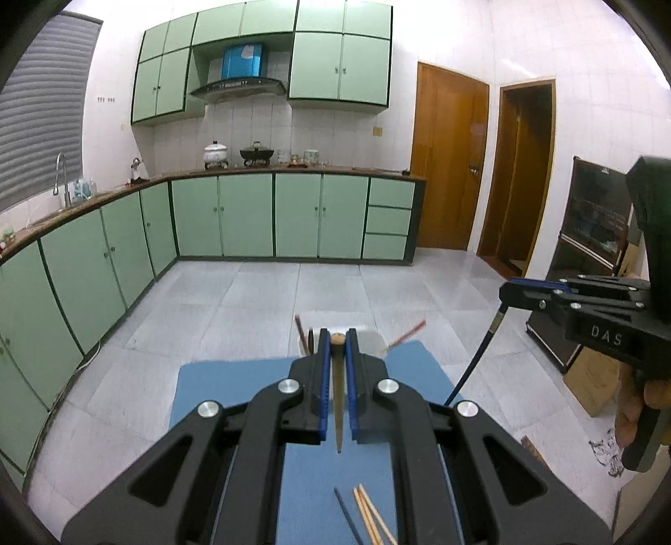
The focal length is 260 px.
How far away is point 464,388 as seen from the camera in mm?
1066

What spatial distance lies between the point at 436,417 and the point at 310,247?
6.952ft

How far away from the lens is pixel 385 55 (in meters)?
1.495

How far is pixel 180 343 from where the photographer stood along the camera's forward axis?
1.192 metres

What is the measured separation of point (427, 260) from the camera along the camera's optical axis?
8.159ft

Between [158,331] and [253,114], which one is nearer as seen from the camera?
[158,331]

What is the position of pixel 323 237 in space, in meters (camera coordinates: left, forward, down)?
(0.118, 2.115, -0.309)

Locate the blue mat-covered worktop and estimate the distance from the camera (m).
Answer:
(218, 386), 0.449 m

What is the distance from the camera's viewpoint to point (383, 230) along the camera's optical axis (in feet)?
6.946

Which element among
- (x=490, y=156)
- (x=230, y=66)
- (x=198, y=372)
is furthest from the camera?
(x=490, y=156)

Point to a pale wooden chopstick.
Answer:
[339, 403]

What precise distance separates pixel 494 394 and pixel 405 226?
4.946ft

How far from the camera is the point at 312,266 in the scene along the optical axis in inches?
85.05

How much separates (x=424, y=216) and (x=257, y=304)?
6.513ft

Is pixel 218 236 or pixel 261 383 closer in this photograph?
pixel 261 383

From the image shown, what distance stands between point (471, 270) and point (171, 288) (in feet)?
8.855

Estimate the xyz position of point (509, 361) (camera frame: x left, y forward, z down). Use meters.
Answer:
(-1.016, 1.214, 0.510)

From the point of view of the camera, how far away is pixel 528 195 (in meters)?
2.367

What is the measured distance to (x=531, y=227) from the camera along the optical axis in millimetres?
2564
